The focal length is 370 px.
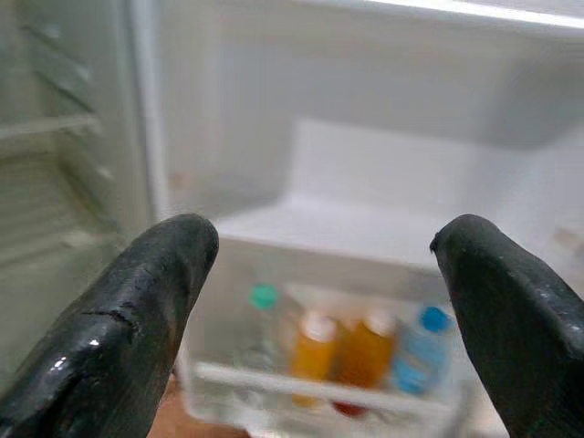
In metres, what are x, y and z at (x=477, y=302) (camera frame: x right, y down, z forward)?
(0.041, 0.020, 0.081)

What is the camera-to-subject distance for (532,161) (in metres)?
0.314

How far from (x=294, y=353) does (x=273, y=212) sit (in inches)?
8.43

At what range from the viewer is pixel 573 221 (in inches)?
11.49

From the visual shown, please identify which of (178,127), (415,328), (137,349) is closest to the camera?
(137,349)

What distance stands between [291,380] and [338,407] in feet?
0.251

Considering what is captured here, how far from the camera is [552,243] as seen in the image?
30.8cm

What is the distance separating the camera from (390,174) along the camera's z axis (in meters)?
0.344

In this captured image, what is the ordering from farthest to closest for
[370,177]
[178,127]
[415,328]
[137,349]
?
[415,328] > [370,177] > [178,127] > [137,349]

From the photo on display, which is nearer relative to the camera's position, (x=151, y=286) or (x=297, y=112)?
(x=151, y=286)

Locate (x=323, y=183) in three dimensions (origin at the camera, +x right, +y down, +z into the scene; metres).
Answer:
(0.031, -0.029, 0.357)

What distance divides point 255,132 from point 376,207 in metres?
0.137

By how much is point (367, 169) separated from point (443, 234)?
251mm

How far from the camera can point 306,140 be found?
0.336 metres

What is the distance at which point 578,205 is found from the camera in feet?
0.946

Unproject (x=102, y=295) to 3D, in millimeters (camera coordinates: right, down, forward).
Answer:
(-32, 14, 61)

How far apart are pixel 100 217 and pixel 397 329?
43.1 centimetres

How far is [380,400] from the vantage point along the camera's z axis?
1.469ft

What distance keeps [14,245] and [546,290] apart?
0.553 m

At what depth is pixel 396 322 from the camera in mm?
442

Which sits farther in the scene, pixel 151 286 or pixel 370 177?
pixel 370 177

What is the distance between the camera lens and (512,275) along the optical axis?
0.231 feet
